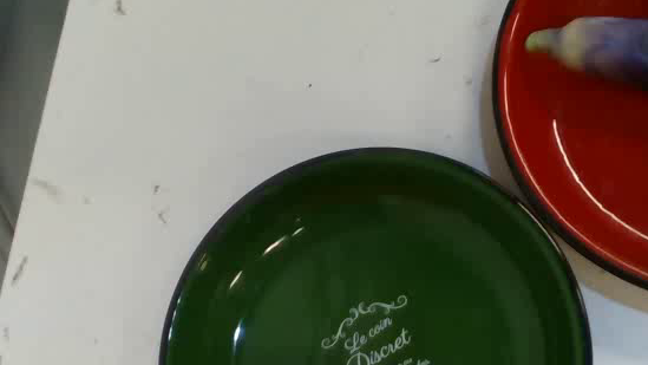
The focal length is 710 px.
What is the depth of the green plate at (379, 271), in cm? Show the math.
Actual size ≈ 22.2 cm
Edges: (176, 290), (591, 359)
Size in pixels = √((591 − 176)² + (359 − 290)²) = 421 px
Distance from the camera = focal length × actual size / size in pixels = 710 × 22.2 / 421 = 37.4 cm
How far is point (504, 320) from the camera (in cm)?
37.6
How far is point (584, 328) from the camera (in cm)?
34.6
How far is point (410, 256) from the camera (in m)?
0.40
